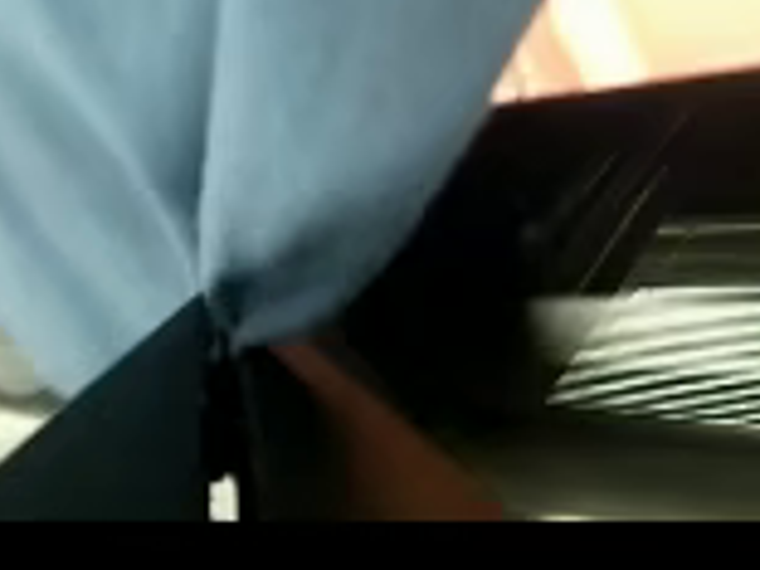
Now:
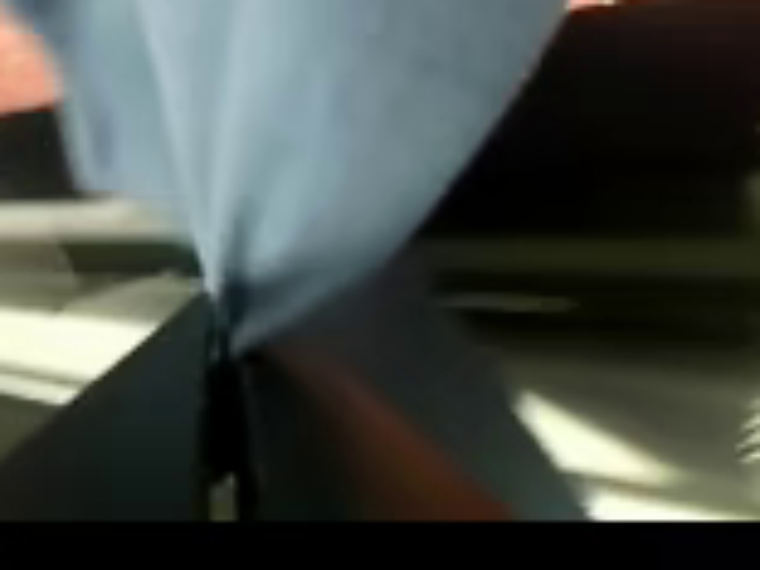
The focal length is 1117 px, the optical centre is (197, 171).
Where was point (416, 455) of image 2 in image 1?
on the gripper
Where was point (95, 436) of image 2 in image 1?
on the gripper
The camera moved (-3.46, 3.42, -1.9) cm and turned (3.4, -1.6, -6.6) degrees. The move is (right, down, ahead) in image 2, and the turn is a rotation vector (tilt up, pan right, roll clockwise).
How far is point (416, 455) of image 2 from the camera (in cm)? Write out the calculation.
Match in image 1: it moves with the camera, so can't triangulate
Estimated depth ~ 13.7 cm
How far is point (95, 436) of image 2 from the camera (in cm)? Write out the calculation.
Match in image 1: it moves with the camera, so can't triangulate
Estimated depth ~ 13.6 cm
